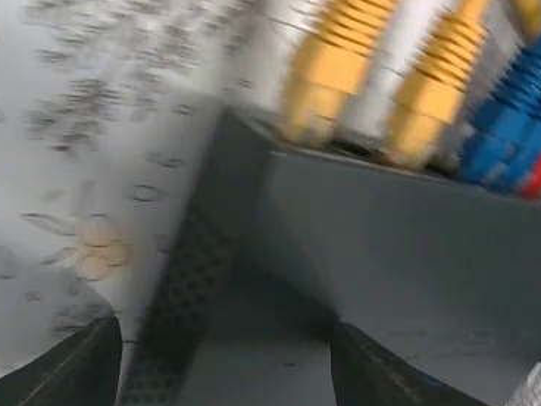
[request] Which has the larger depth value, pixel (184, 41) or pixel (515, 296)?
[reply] Pixel (515, 296).
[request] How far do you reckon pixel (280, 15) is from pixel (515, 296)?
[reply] About 4.6 inches.
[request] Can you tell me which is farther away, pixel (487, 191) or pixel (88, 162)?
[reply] Pixel (487, 191).
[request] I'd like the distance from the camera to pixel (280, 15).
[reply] About 5.3 inches.
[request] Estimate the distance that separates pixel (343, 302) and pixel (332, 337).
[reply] About 0.4 inches.
